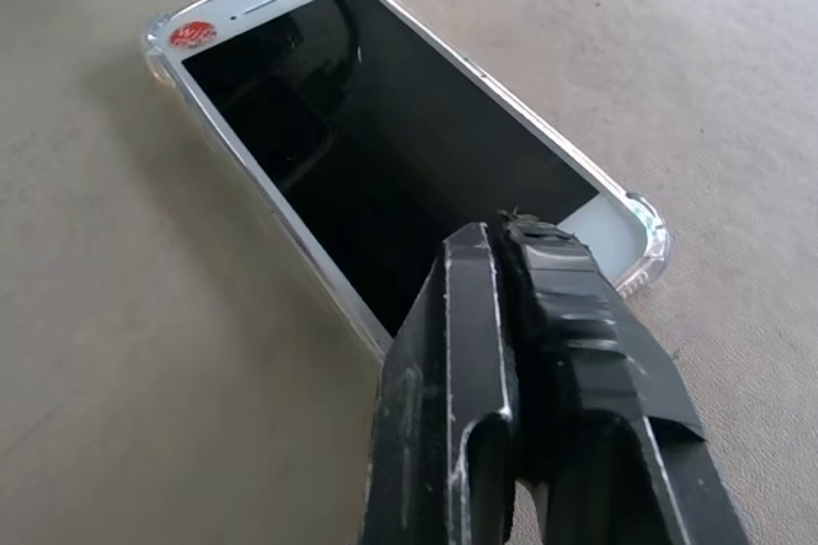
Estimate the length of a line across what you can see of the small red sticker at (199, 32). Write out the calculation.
Physical span ≈ 1.1 cm
Edges: (172, 43), (214, 26)
Span in the image = √((214 − 172)² + (43 − 26)²) = 45 px
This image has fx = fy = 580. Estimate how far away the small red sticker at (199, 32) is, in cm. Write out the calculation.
Distance from the camera = focal length × physical span ÷ span in the image = 580 × 1.1 ÷ 45 = 14.2 cm
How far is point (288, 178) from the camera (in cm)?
12.3
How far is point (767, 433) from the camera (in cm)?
10.0
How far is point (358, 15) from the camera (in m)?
0.154
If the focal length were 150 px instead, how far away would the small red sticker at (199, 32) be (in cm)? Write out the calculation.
Distance from the camera = focal length × physical span ÷ span in the image = 150 × 1.1 ÷ 45 = 3.7 cm
